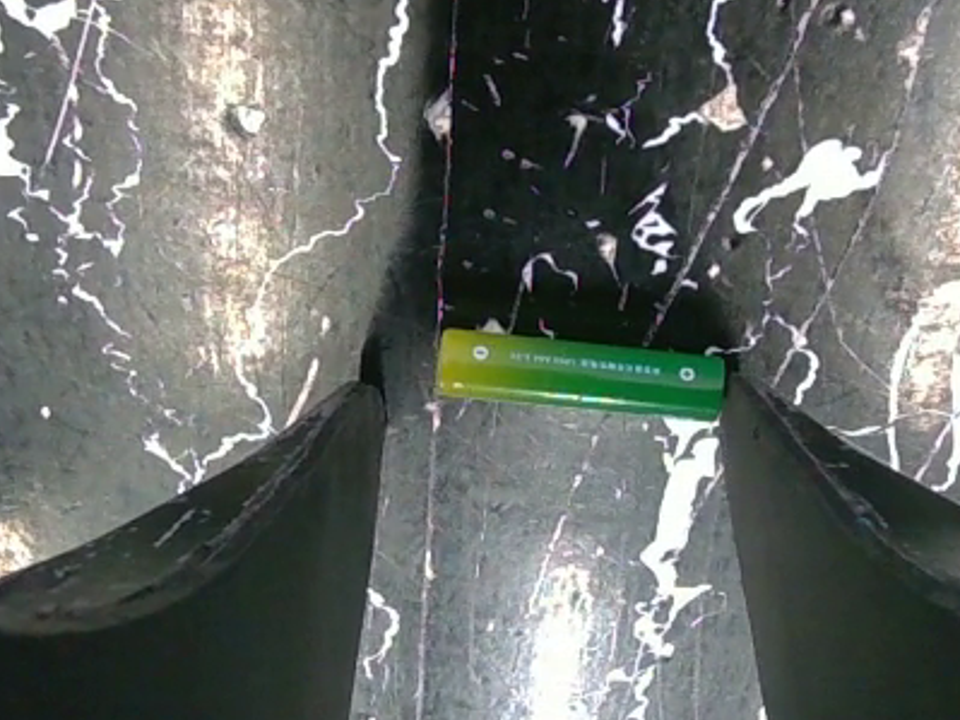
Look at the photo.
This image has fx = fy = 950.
- the green battery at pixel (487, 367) horizontal offset from tool tip: left: 10 mm
- the green battery depth value: 142 mm
